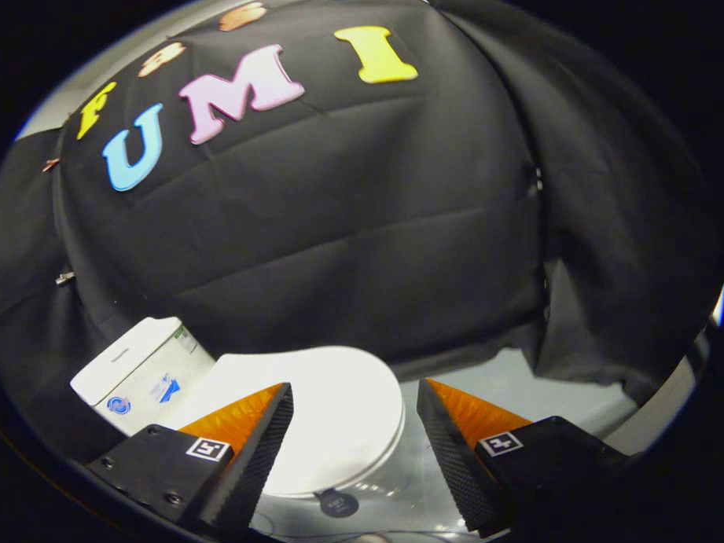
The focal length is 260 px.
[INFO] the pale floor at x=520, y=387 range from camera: 557 mm
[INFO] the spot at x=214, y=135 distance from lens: 553 mm
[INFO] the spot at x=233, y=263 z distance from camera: 689 mm
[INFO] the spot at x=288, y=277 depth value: 704 mm
